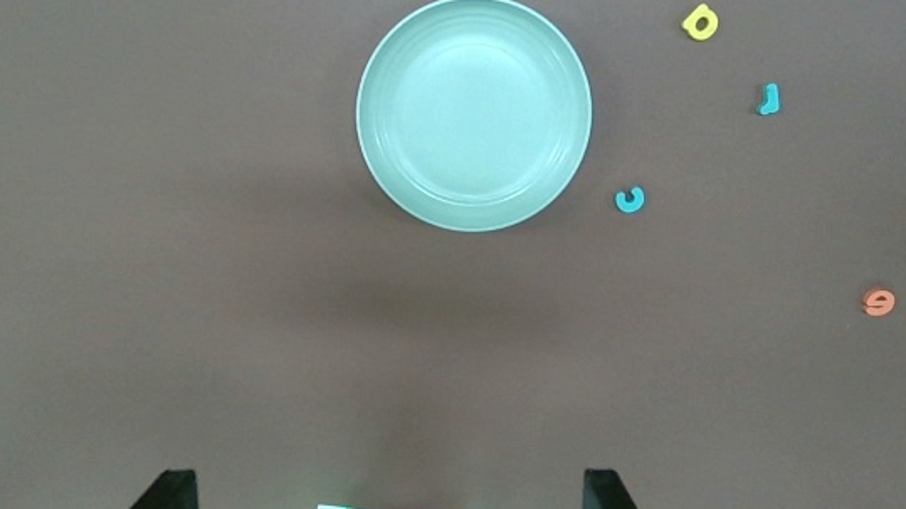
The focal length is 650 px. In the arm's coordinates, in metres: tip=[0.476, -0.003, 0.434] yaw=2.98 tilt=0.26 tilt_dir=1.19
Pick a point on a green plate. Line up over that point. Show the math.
Green plate: pixel (473, 113)
Spot straight below the gripper: (447, 144)
Offset right in the picture ≈ 0.023 m
Offset up in the picture ≈ 0.026 m
Picture right, in the arm's axes = (cos(yaw), sin(yaw)) = (cos(2.98), sin(2.98)) = (-0.987, 0.161)
Picture up, in the arm's axes = (-sin(yaw), cos(yaw)) = (-0.161, -0.987)
Move = offset right · picture right + offset up · picture up = 0.023 · (-0.987, 0.161) + 0.026 · (-0.161, -0.987) = (-0.027, -0.022) m
Goal = tip + move = (0.476, -0.003) + (-0.027, -0.022) = (0.449, -0.025) m
Length of the move = √((-0.027)² + (-0.022)²) = 0.035 m
Lined up already (within 0.02 m)? 0.035 ≥ 0.02, so no
